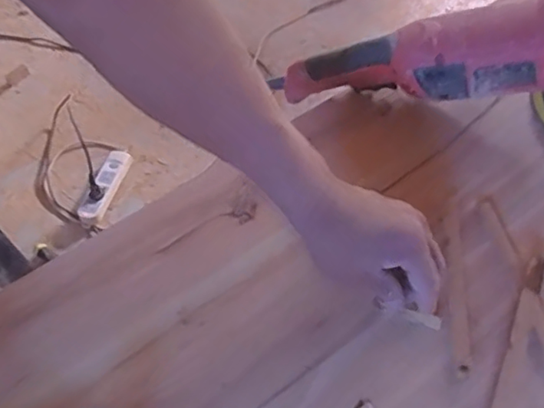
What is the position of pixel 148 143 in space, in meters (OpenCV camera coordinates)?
(-0.308, -0.152, 1.456)

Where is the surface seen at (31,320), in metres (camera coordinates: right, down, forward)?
(-0.218, 0.106, 0.527)

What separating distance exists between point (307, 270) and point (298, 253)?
2.1cm

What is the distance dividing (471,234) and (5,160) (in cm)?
125.3

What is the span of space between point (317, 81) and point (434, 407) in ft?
1.144

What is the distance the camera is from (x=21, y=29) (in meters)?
1.660

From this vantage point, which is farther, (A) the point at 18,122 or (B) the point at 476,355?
(A) the point at 18,122

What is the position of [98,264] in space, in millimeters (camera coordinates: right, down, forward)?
(-164, 57, 552)

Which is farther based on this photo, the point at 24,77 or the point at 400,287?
the point at 24,77

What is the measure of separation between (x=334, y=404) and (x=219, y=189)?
0.243 meters

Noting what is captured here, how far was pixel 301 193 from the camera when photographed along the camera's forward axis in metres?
0.420

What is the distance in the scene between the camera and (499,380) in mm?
463

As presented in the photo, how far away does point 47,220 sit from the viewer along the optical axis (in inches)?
52.22

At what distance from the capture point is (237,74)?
0.380 metres

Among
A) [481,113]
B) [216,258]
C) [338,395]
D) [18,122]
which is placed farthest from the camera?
[18,122]

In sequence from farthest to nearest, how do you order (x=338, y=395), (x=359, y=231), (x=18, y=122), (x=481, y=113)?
(x=18, y=122) → (x=481, y=113) → (x=338, y=395) → (x=359, y=231)

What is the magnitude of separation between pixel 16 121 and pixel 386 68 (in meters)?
1.205

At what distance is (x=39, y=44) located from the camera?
5.345 feet

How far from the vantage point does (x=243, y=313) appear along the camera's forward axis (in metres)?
0.512

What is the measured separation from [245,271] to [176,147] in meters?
0.955

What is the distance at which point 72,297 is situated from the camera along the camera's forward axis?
53.6cm

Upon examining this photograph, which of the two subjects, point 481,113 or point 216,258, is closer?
point 216,258

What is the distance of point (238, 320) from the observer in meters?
0.510
